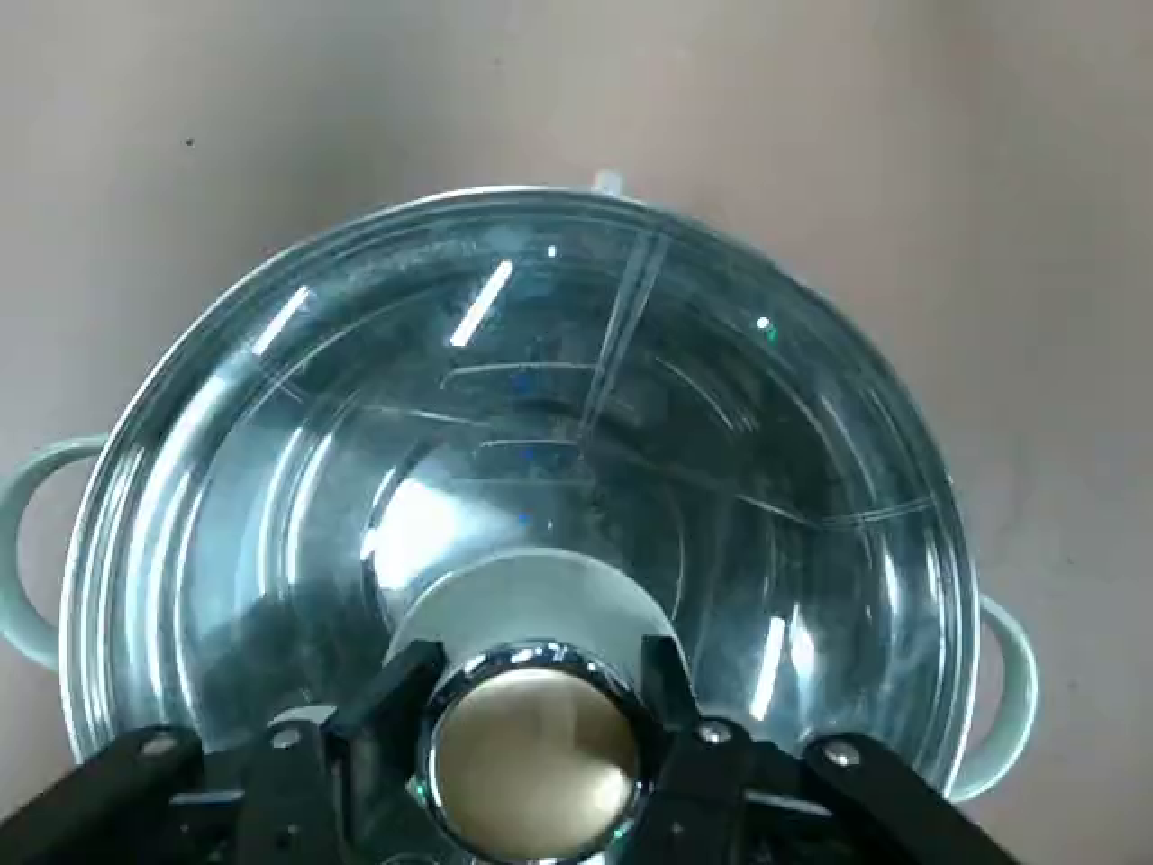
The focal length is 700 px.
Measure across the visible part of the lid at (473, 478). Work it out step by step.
Actual size ≈ 21.9 cm
Endpoints: (99, 464), (951, 496)
Size in pixels = √((951 − 99)² + (496 − 464)²) = 853 px
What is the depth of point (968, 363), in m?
0.324
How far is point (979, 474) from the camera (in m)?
0.327
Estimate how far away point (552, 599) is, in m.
0.142
